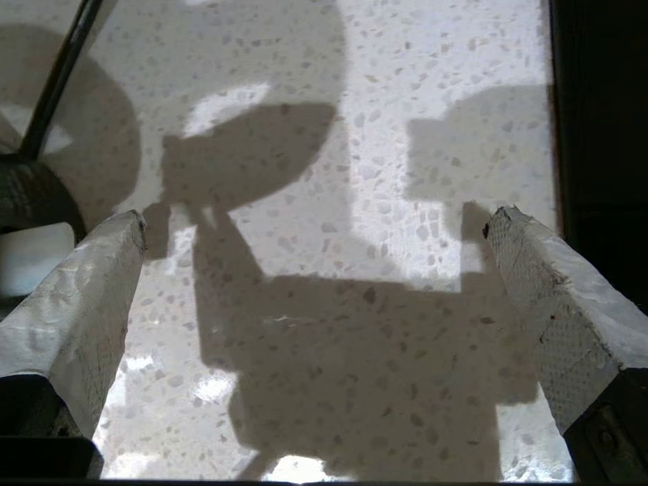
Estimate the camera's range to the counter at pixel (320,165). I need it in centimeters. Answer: Approximately 16.4 centimeters
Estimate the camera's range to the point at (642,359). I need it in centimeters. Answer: Approximately 7.7 centimeters
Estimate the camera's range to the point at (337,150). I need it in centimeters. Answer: Approximately 16.4 centimeters
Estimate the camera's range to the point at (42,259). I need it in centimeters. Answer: Approximately 13.4 centimeters
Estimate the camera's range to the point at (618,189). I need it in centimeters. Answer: Approximately 14.3 centimeters
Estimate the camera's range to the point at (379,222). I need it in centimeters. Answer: Approximately 15.7 centimeters
